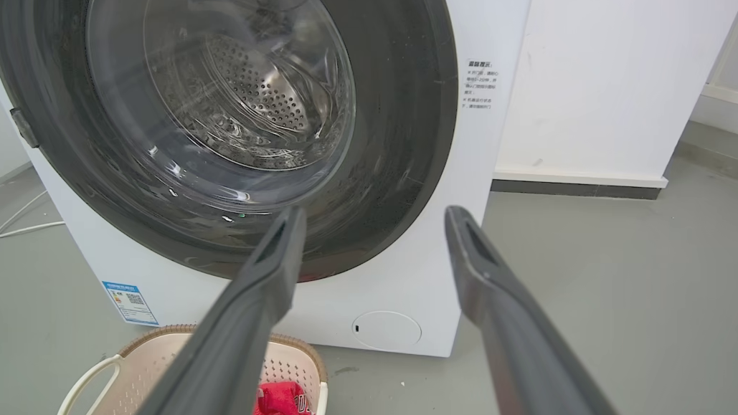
| the spot at x=389, y=199 or the spot at x=683, y=390 farther away | the spot at x=683, y=390 |
| foreground pick, the spot at x=350, y=60 vs the spot at x=197, y=371 | the spot at x=197, y=371 |
| the spot at x=389, y=85 / the spot at x=350, y=60 distance | 4.4 centimetres |
| the spot at x=521, y=238 depth | 91.1 centimetres |
